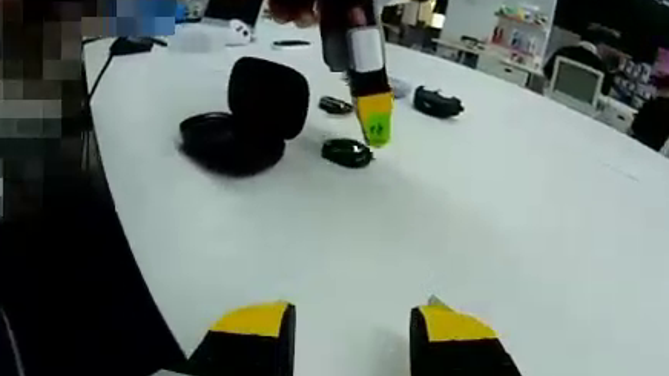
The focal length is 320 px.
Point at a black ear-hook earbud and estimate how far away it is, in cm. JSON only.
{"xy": [349, 152], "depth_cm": 26.3}
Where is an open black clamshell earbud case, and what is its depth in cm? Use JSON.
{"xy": [240, 126], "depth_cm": 24.5}
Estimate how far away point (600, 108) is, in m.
2.163
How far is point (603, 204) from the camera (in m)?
0.283
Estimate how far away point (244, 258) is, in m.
0.149
